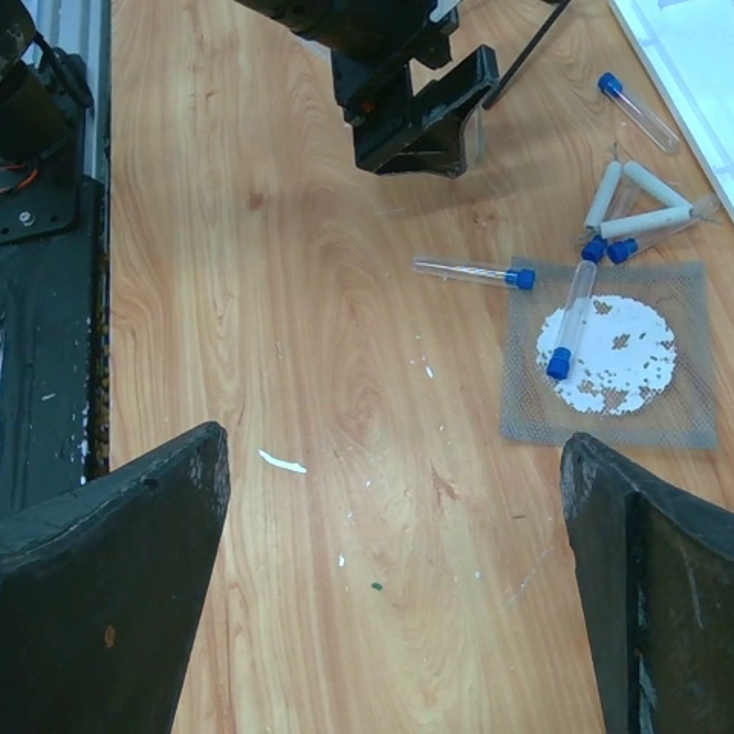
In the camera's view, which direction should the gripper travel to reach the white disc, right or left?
right
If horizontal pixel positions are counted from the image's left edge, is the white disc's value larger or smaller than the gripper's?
larger
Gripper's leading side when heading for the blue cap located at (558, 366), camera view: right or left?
right
